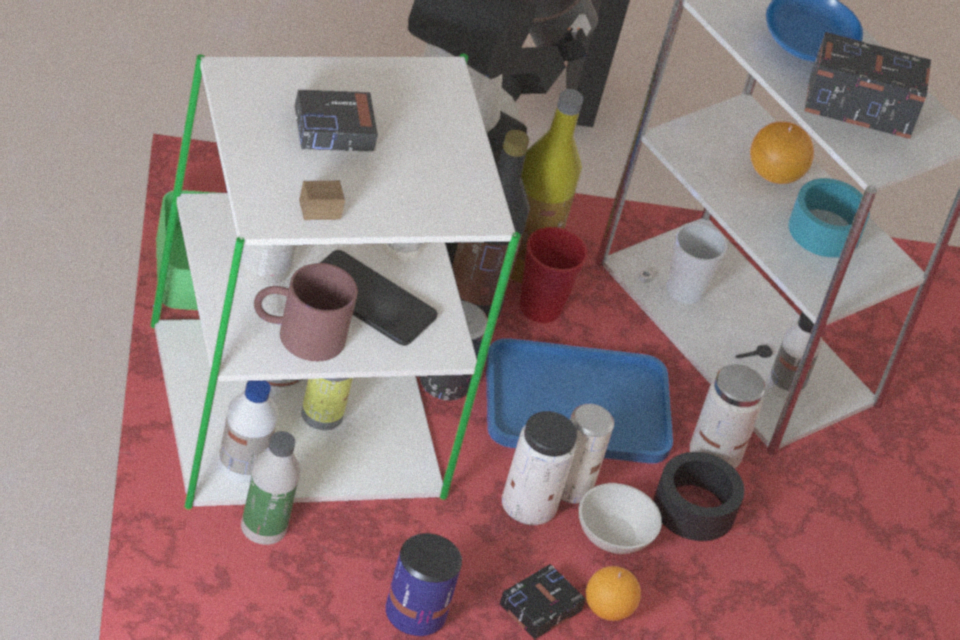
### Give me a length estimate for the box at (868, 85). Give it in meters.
0.14 m.

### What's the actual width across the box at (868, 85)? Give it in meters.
0.10 m.

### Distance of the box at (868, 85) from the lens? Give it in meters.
3.99 m.

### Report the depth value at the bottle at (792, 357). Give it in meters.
4.30 m.

